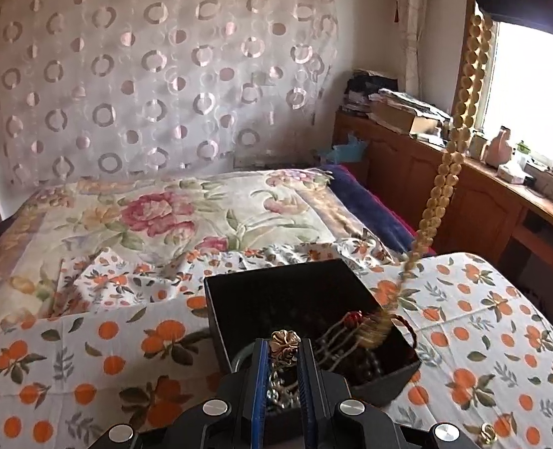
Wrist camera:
Looking at this photo, what's the depth of pixel (348, 438)?
Options: 0.014m | 0.062m | 0.029m
0.062m
Looking at this photo, what's the depth of pixel (53, 262)?
Options: 0.696m | 2.797m | 5.605m | 1.395m
0.696m
Looking at this photo, what's the depth of pixel (210, 196)?
Options: 3.161m | 2.254m | 1.608m | 1.147m
1.147m
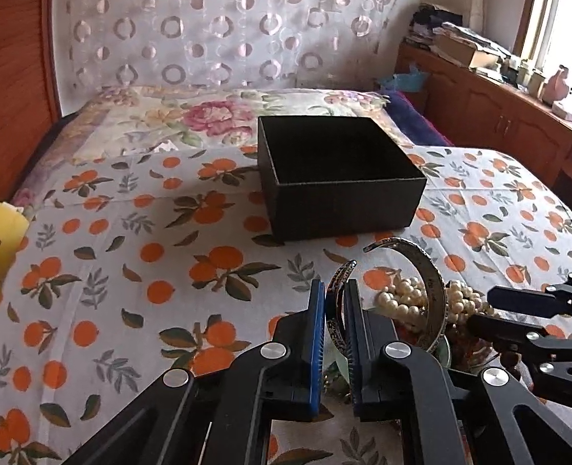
Looking at this photo, what's the depth of pixel (226, 215)?
Options: 0.059m | 0.099m | 0.279m | 0.166m
0.279m
Looking at this photo, what's the depth of pixel (531, 230)?
Options: 0.286m | 0.182m
0.286m
Looking at this photo, what's the depth of pixel (354, 439)?
Options: 0.147m | 0.074m
0.147m
